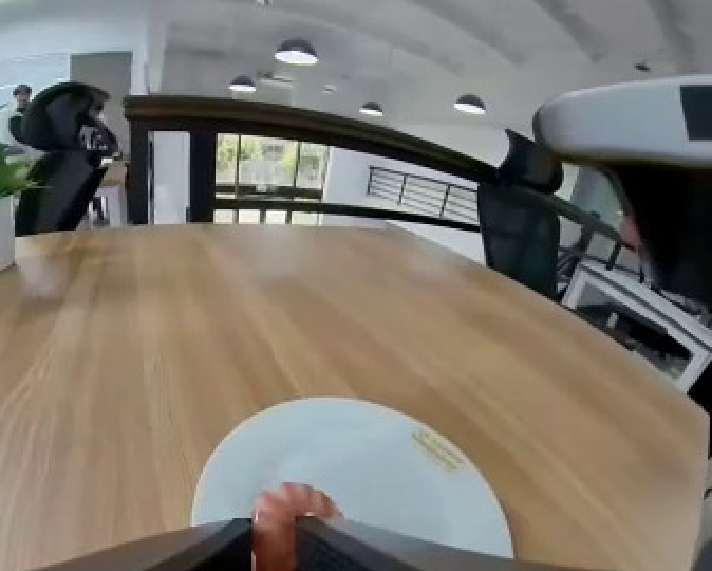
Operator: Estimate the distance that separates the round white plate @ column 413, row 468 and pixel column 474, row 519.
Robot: 4.3 cm
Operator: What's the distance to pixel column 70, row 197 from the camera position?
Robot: 63.6 cm
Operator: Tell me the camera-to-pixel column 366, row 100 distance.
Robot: 716.8 cm
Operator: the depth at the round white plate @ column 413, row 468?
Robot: 16.4 cm
